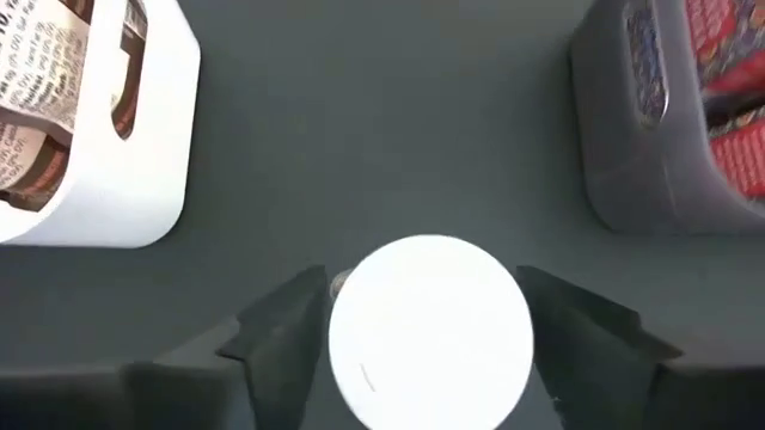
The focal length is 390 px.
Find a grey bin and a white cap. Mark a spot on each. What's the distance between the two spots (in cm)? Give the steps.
Grey bin: at (660, 191), depth ≈ 14.5 cm
White cap: at (432, 335), depth ≈ 8.3 cm
Offset across the image ≈ 10.1 cm
Depth offset = 14.5 - 8.3 = 6.2 cm
Total distance = sqrt(offset across the image^2 + depth offset^2) = sqrt(10.1^2 + 6.2^2) = 11.9 cm
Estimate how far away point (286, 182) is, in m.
0.197
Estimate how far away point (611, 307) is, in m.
0.082
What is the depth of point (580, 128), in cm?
20.1
